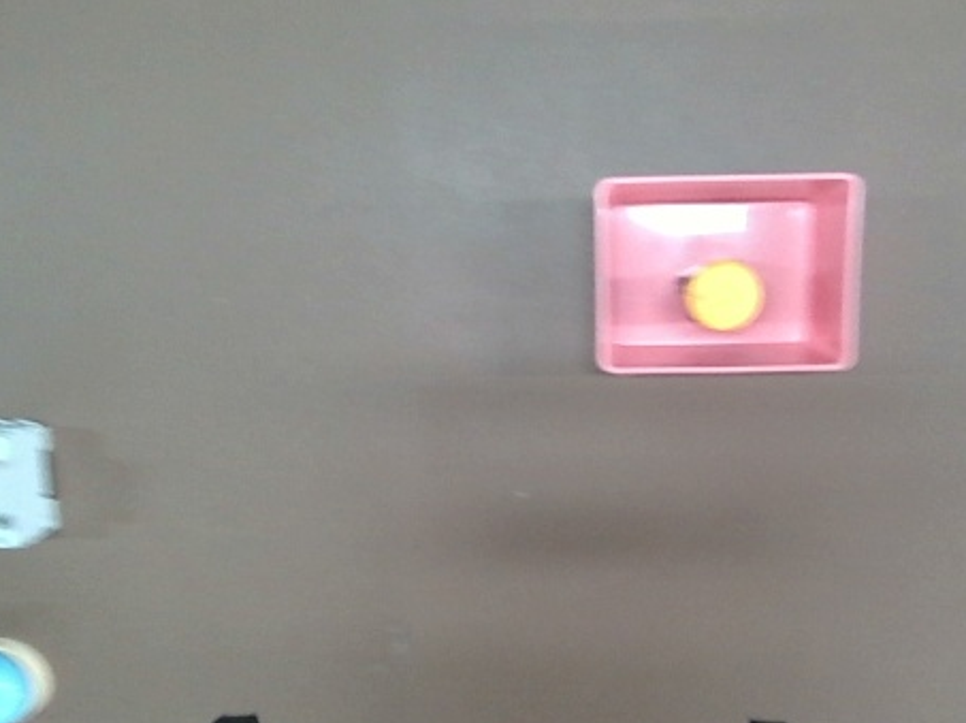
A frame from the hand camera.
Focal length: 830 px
the yellow button @ 726,295 distance to camera = 44.7 cm
the pink box @ 730,359 to the yellow button @ 726,295 straight line = 8.4 cm
required jaw opening for the yellow button @ 726,295 = 4.3 cm
